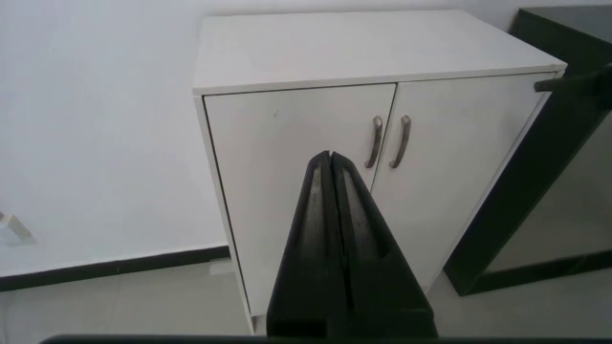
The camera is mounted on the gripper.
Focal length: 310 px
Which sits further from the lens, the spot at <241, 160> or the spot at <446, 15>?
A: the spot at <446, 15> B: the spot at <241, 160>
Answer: A
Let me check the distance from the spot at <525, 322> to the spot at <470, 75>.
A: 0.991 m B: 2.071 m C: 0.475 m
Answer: A
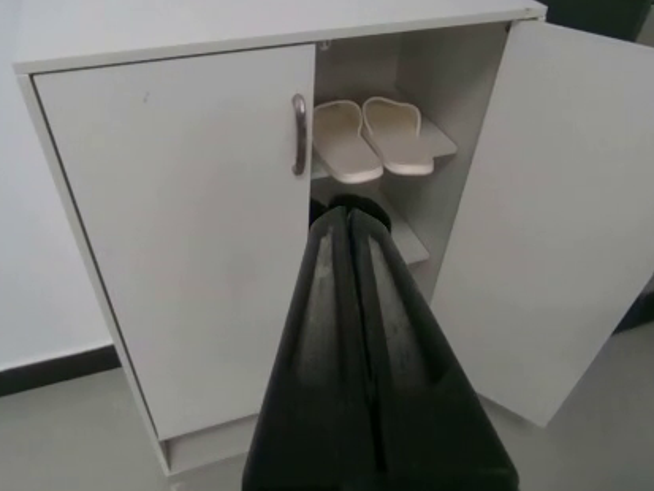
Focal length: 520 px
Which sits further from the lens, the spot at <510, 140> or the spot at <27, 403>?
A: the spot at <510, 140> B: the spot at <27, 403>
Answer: B
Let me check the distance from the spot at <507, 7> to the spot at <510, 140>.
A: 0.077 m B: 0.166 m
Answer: B
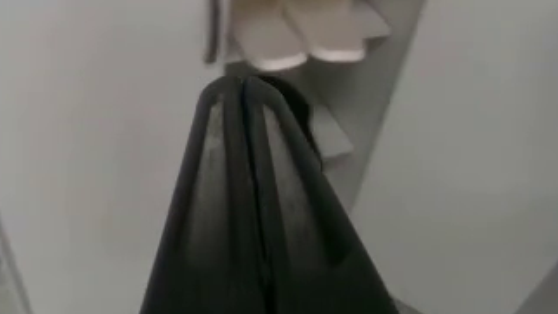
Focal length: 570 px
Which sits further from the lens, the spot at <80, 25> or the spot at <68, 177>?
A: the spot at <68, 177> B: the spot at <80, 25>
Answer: A
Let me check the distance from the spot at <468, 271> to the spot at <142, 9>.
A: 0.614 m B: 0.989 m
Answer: A
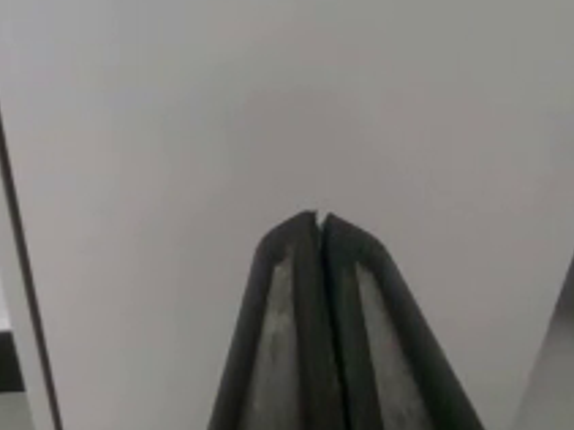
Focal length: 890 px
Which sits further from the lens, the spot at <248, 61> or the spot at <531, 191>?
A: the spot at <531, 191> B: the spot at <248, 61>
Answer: A
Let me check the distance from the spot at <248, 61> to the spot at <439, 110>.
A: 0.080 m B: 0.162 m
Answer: A
